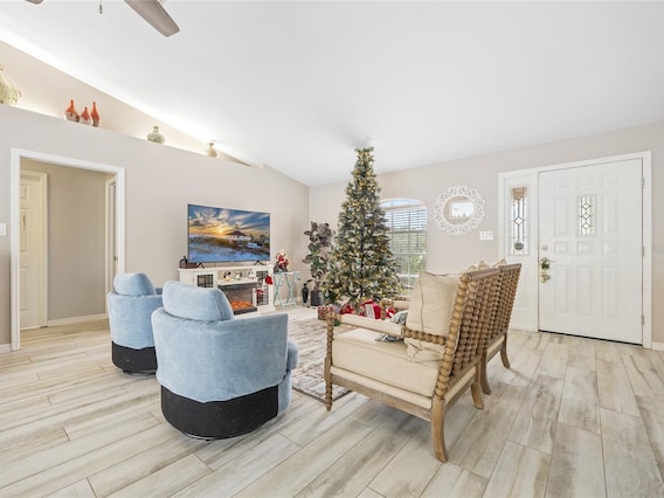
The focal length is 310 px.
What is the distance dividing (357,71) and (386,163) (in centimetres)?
215

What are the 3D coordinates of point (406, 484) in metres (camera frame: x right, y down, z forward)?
(0.35, 1.12, 1.48)

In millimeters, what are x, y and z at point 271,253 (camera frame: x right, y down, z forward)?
(-1203, 78, 6038)

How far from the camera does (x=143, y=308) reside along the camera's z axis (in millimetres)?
2562

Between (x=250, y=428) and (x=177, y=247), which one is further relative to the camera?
(x=177, y=247)

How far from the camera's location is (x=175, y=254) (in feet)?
15.5

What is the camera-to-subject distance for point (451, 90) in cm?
334

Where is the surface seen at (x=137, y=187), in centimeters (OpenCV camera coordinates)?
(-278, -88, 428)

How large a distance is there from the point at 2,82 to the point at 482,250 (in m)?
6.26

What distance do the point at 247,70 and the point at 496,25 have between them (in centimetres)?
241

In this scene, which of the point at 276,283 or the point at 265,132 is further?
the point at 276,283

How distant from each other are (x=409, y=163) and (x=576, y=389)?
3677mm

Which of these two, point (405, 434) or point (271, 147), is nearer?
point (405, 434)

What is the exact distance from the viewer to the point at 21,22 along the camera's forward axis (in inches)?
124

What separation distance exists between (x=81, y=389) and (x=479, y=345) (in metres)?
3.07

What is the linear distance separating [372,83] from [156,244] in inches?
145

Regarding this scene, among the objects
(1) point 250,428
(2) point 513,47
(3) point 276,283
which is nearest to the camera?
(1) point 250,428

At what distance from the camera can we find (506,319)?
2896 millimetres

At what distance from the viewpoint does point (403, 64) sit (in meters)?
3.03

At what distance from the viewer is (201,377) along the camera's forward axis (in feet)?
5.52

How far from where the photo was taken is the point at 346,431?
190cm

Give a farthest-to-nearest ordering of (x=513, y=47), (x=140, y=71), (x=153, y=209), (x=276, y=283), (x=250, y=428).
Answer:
1. (x=276, y=283)
2. (x=153, y=209)
3. (x=140, y=71)
4. (x=513, y=47)
5. (x=250, y=428)

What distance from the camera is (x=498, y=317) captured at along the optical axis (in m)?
2.58
